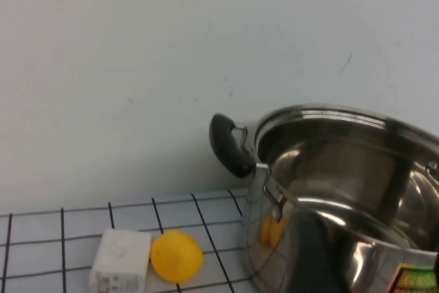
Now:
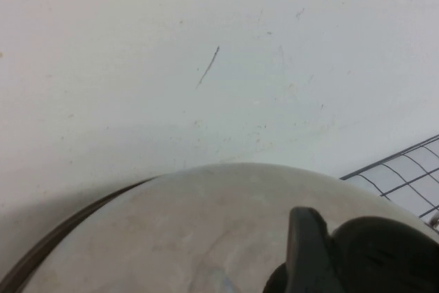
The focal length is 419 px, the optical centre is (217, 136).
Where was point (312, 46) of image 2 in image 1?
[407, 62]
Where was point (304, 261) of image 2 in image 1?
on the gripper
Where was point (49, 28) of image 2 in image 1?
[284, 43]
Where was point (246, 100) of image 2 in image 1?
[367, 90]
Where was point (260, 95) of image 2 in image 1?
[375, 88]
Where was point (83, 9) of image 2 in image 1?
[297, 36]
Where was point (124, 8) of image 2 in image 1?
[312, 37]
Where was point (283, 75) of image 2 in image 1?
[390, 78]
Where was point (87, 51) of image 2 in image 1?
[296, 54]
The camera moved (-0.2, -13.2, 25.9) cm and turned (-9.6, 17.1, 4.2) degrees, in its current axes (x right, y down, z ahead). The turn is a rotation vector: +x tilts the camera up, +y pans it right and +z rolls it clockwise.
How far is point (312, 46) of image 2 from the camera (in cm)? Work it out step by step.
Match in image 1: (407, 62)
Lens distortion: small
Without the rotation = (407, 62) rotated by (9.6, -17.1, -4.2) degrees = (268, -13)
Parallax in y = -13 - 46 = -59 px
Pixels from centre = -13 - 136 = -149 px
Depth = (focal length · move down - pixels from centre · move ahead) / parallax = (419 · (-13.2) - (-149) · 25.9) / (-59) = (-5530.8 - (-3859.1)) / (-59) = -1671.7 / (-59) = 28.3 cm
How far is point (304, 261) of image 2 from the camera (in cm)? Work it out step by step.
Match in image 1: it moves with the camera, so can't triangulate
Depth ≈ 8.4 cm
